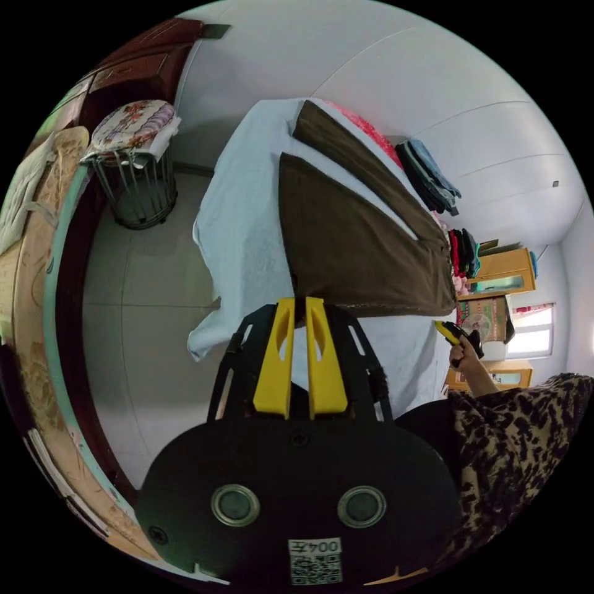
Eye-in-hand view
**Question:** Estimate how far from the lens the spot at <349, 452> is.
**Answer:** 4.1 centimeters

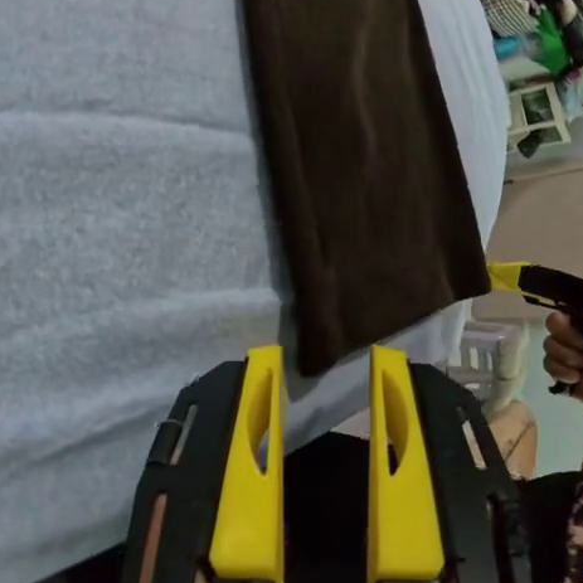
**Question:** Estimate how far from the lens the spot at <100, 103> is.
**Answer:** 13.9 centimeters

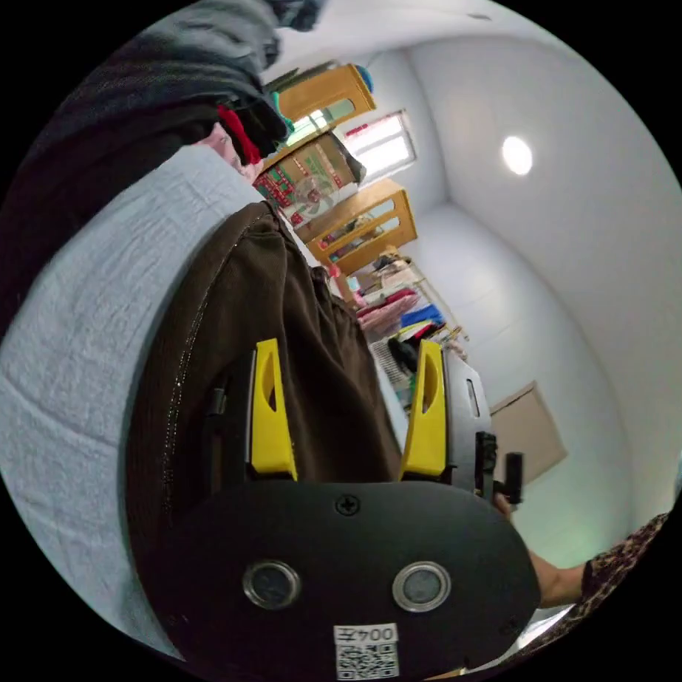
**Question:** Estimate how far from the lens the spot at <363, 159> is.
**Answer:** 281.8 centimeters

